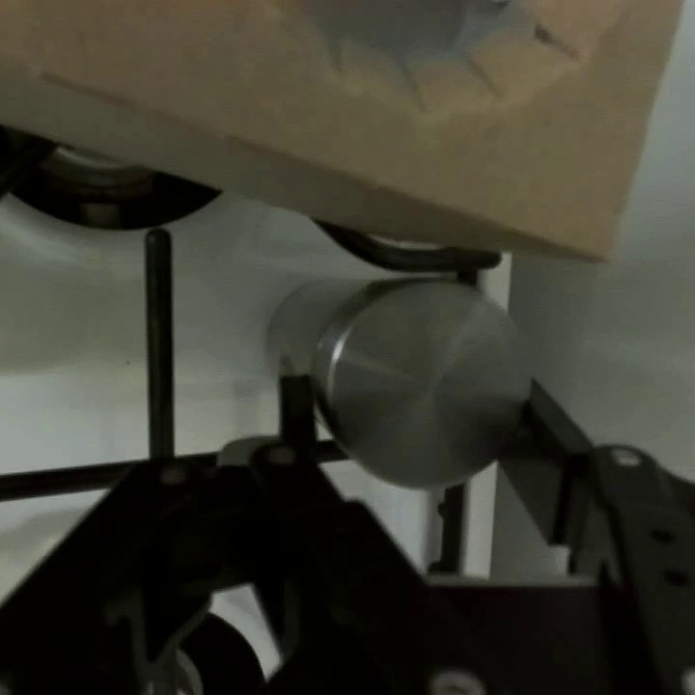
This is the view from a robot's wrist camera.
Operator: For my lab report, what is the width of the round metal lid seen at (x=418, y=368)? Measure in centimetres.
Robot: approx. 4.5 cm
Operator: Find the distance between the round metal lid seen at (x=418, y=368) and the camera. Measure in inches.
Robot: approx. 5.8 in
